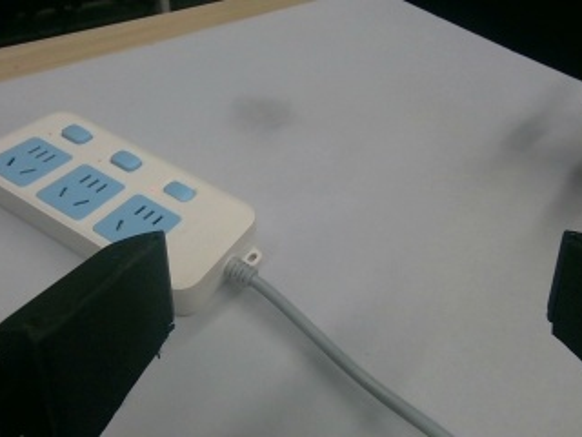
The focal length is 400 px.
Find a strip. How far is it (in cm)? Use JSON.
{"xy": [110, 206], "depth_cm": 22.2}
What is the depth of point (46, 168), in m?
0.232
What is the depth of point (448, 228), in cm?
29.9
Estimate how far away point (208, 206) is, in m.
0.235
